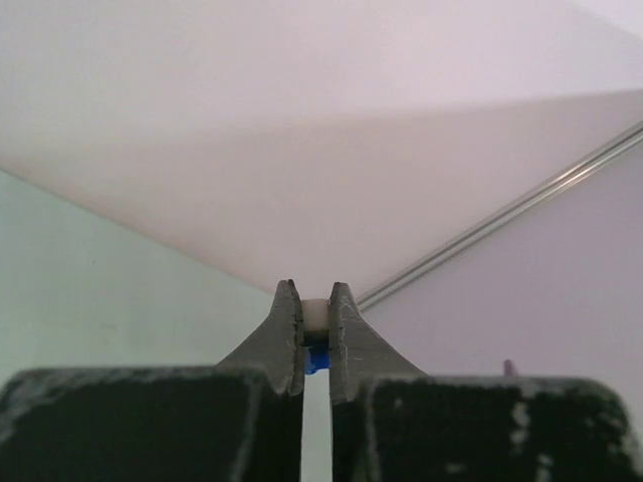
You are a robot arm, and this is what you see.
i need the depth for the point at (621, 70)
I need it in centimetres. About 70.6 cm.
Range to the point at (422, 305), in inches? Looks like 38.4 in.
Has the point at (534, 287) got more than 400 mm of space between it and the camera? yes
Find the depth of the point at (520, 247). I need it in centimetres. Around 90.6 cm.
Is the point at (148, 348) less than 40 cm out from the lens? no
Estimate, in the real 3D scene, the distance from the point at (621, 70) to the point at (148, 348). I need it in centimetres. I'd say 84.8 cm.
